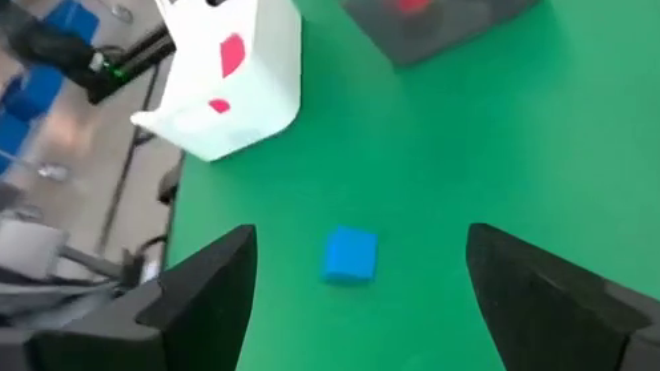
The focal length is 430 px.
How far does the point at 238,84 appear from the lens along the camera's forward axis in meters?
0.32

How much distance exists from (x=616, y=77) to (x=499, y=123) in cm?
6.5

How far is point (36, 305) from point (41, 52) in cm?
43.0

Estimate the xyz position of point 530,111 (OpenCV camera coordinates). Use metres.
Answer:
(0.120, -0.045, 0.259)

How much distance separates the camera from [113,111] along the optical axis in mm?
2790

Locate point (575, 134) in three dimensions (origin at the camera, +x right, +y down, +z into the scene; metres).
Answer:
(0.135, -0.028, 0.237)

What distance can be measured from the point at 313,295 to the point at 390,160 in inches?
4.15

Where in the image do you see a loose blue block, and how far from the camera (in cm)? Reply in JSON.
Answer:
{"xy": [349, 255], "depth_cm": 26.5}

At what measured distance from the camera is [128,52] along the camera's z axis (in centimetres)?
65.0

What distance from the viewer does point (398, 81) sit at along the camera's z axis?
0.33m

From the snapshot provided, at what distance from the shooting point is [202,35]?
46.3 cm

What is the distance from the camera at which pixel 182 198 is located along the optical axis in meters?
0.41

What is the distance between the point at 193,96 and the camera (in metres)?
0.33

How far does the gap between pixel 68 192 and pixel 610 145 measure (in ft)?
9.73

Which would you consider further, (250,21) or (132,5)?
(132,5)

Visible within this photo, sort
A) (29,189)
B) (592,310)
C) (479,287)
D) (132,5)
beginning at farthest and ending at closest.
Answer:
(132,5) > (29,189) > (479,287) > (592,310)

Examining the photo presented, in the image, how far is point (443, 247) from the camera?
0.25 metres

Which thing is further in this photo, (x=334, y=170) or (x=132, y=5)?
(x=132, y=5)
